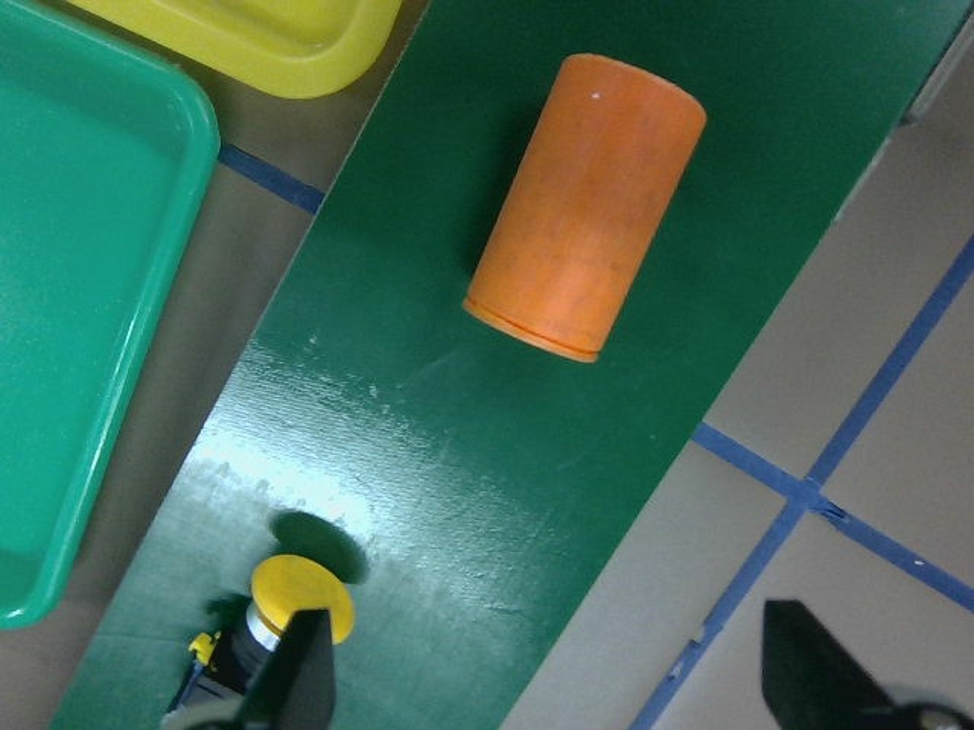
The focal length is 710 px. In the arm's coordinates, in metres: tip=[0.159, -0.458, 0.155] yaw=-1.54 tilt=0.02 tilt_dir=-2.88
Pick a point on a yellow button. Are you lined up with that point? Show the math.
Yellow button: at (292, 587)
Spot straight below the gripper: (522, 491)
Offset right in the picture ≈ -0.082 m
Offset up in the picture ≈ -0.030 m
Picture right, in the arm's axes = (cos(yaw), sin(yaw)) = (cos(-1.54), sin(-1.54)) = (0.031, -1.000)
Picture up, in the arm's axes = (-sin(yaw), cos(yaw)) = (1.000, 0.031)
Move = offset right × picture right + offset up × picture up = -0.082 × (0.031, -1.000) + (-0.030) × (1.000, 0.031) = (-0.033, 0.081) m
Goal = tip + move = (0.159, -0.458) + (-0.033, 0.081) = (0.126, -0.377) m
Length of the move = √((-0.033)² + 0.081²) = 0.087 m
Lined up (within 0.02 m)? 0.087 ≥ 0.02, so no
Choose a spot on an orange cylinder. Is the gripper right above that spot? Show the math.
Orange cylinder: at (586, 204)
Spot straight below the gripper: (522, 491)
Offset right in the picture ≈ 0.018 m
Offset up in the picture ≈ 0.096 m
Picture right, in the arm's axes = (cos(yaw), sin(yaw)) = (cos(-1.54), sin(-1.54)) = (0.031, -1.000)
Picture up, in the arm's axes = (-sin(yaw), cos(yaw)) = (1.000, 0.031)
Move = offset right × picture right + offset up × picture up = 0.018 × (0.031, -1.000) + 0.096 × (1.000, 0.031) = (0.097, -0.015) m
Goal = tip + move = (0.159, -0.458) + (0.097, -0.015) = (0.256, -0.473) m
Length of the move = √(0.097² + (-0.015)²) = 0.098 m
Lined up (within 0.02 m)? 0.098 ≥ 0.02, so no
